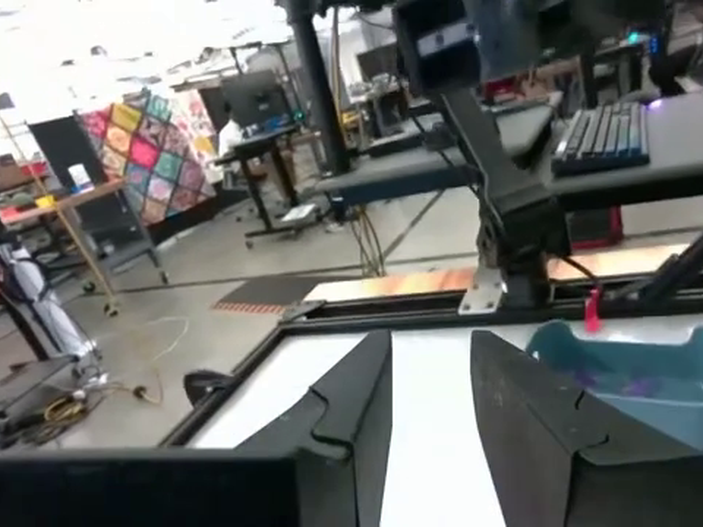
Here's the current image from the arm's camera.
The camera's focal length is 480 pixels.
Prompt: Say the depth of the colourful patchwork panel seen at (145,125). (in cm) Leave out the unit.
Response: 564.7

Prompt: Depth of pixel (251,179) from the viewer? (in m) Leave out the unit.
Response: 4.619

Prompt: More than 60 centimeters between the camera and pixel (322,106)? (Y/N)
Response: Y.

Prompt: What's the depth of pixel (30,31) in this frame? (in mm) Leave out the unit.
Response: 4824

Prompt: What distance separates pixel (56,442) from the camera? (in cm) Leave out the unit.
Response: 245.4

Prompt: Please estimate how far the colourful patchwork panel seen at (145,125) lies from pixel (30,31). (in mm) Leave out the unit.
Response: 1284

